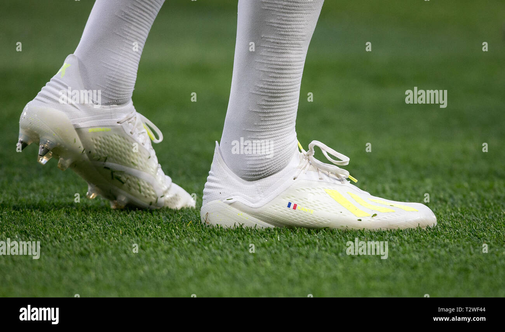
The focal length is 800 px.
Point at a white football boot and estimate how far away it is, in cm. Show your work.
Location: (303, 197)
Endpoints: (204, 189), (432, 213)
Size in pixels = √((432 − 204)² + (213 − 189)²) = 229 px
Actual size ≈ 28.3 cm
Depth = focal length × actual size / size in pixels = 800 × 28.3 / 229 = 98.9 cm
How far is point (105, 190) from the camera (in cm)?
108.7
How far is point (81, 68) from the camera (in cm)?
104.7
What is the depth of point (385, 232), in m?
0.962
